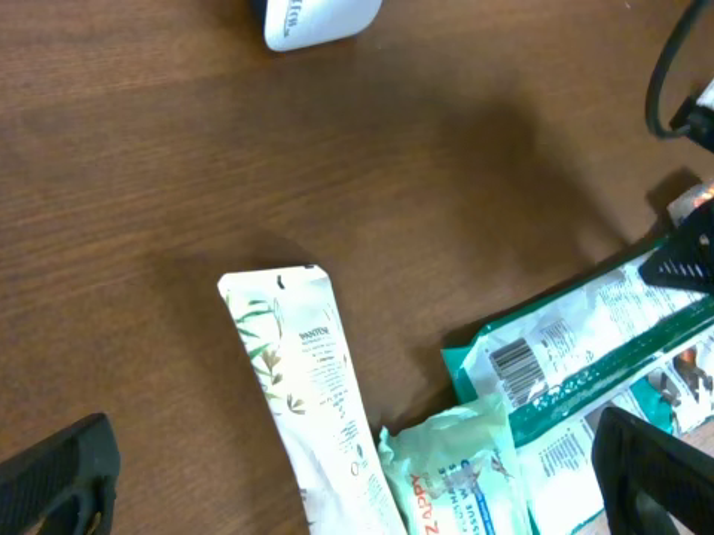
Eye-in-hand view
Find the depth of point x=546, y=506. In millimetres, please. 289 millimetres
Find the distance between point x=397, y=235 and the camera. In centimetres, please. 31.6 centimetres
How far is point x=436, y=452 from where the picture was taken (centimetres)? 25.9 centimetres
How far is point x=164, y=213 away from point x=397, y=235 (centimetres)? 14.2 centimetres
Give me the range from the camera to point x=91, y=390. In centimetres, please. 23.3 centimetres
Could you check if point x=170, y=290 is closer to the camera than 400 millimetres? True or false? true
